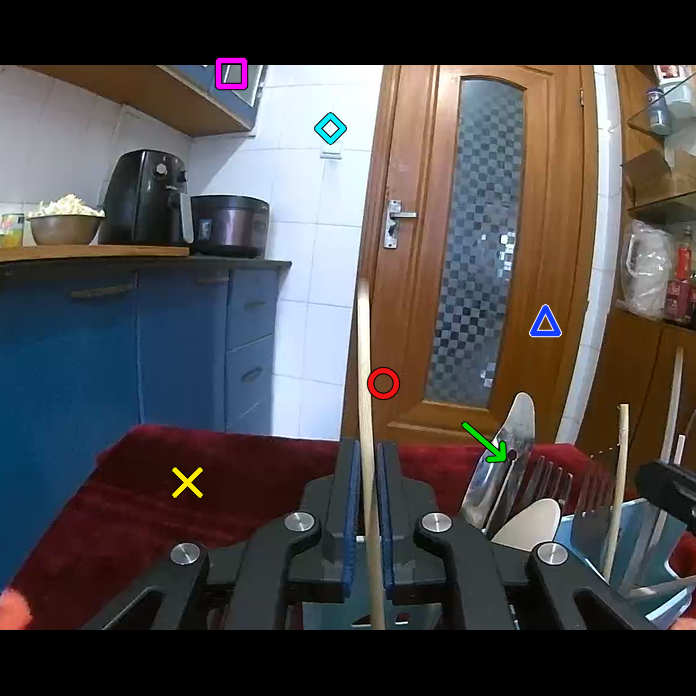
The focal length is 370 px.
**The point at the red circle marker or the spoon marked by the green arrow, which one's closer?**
The spoon marked by the green arrow.

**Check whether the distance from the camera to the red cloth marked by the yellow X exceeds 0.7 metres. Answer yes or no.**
No.

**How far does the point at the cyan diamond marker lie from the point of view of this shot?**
1.23 metres.

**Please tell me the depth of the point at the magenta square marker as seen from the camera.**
0.98 metres.

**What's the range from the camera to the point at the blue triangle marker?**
1.22 metres.

